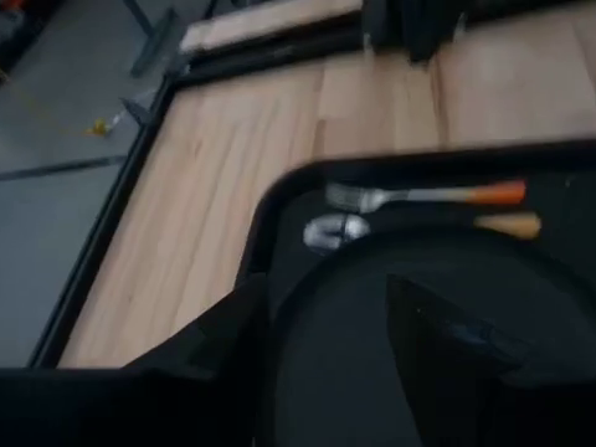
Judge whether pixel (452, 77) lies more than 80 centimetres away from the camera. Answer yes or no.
No.
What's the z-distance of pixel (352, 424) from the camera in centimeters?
Pixel (352, 424) sits about 28.7 centimetres away.
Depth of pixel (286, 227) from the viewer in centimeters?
Roughly 41.7 centimetres from the viewpoint.
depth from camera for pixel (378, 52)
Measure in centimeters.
Pixel (378, 52) sits about 54.3 centimetres away.
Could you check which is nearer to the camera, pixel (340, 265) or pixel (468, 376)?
Pixel (468, 376).
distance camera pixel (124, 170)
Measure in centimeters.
Depth: 55.6 centimetres.
